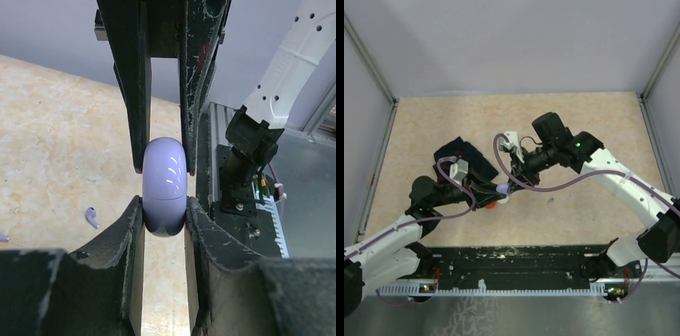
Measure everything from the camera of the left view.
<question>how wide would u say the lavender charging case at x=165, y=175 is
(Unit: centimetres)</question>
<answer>Around 2.0 centimetres</answer>
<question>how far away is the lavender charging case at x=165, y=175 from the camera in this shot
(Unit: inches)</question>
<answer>Around 4.7 inches</answer>
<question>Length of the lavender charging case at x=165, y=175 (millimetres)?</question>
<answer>Around 45 millimetres</answer>
